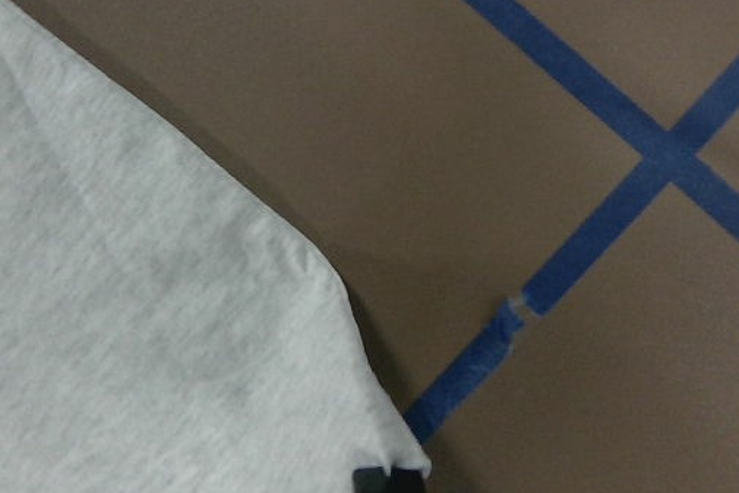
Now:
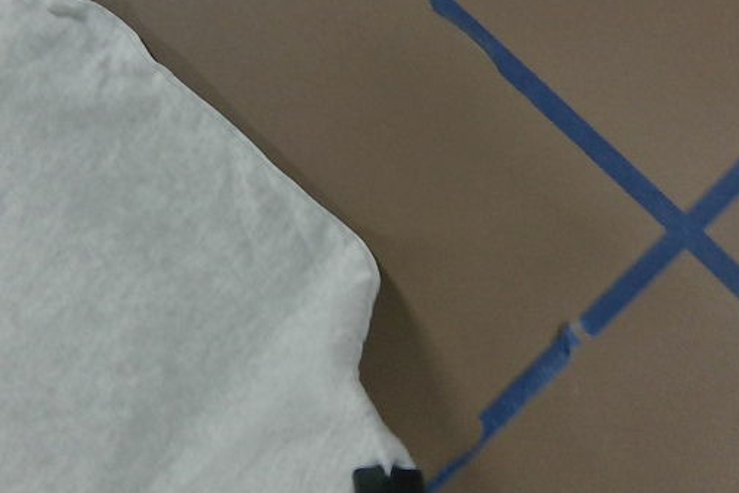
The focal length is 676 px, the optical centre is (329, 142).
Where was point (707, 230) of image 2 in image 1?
[699, 153]
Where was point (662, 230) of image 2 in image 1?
[638, 159]
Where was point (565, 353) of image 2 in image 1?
[502, 341]
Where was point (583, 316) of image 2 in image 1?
[527, 289]
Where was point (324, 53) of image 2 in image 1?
out of view
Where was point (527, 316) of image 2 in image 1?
[448, 291]
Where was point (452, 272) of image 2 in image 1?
[340, 233]
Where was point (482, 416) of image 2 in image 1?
hidden
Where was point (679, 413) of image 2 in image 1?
[666, 419]
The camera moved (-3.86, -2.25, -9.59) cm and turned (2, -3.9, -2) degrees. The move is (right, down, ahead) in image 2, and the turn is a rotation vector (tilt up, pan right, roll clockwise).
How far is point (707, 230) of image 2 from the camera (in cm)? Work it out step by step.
Same point in image 1: (699, 153)
Lens distortion: small
Corrected for the turn = (699, 153) rotated by (-2, 3.9, 2) degrees = (761, 192)
Parallax in x = 761 - 707 = 54 px
Pixels from centre = 761 - 329 = 432 px
Depth = (focal length * move right - pixels from centre * move ahead) / parallax = (676 * (-3.86) - 432 * (-9.59)) / 54 = (-2609.36 - (-4142.88)) / 54 = 1533.52 / 54 = 28.4 cm
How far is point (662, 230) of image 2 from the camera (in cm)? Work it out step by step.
Same point in image 1: (638, 159)
Lens distortion: small
Corrected for the turn = (638, 159) rotated by (-2, 3.9, 2) degrees = (695, 196)
Parallax in y = 196 - 230 = -34 px
Pixels from centre = 196 - 142 = 54 px
Depth = (focal length * move down - pixels from centre * move ahead) / parallax = (676 * (-2.25) - 54 * (-9.59)) / (-34) = (-1521 - (-517.86)) / (-34) = -1003.14 / (-34) = 29.5 cm
